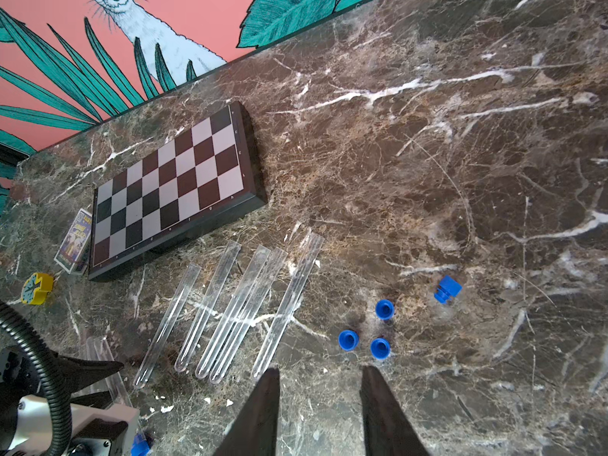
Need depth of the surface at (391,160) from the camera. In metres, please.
approx. 0.271 m

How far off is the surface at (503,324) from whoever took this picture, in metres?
approx. 0.195 m

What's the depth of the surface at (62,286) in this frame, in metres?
approx. 0.441 m

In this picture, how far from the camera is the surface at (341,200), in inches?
approx. 11.1 in

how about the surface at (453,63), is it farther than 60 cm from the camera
nope

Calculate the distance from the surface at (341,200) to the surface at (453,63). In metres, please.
approx. 0.186 m

